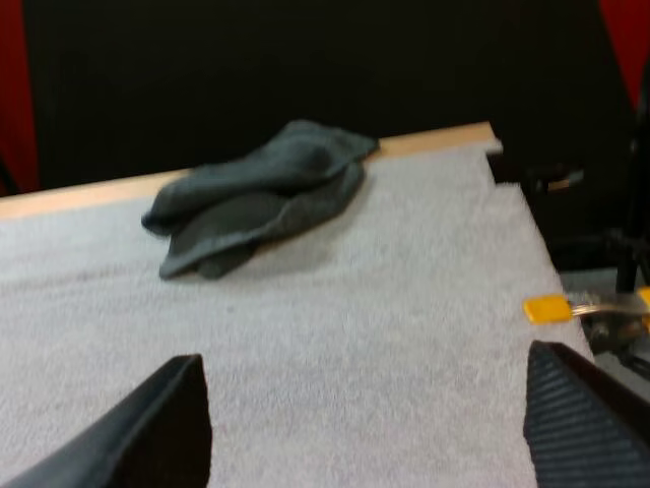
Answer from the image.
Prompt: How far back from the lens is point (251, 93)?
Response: 1063 millimetres

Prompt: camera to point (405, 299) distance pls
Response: 539 millimetres

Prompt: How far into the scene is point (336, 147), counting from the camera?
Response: 704 millimetres

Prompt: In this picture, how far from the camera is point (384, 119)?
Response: 1065 millimetres

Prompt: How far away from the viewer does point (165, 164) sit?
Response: 1119 millimetres

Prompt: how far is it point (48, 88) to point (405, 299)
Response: 856 millimetres

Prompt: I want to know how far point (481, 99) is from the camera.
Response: 1057 millimetres

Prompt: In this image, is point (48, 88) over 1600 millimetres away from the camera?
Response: no

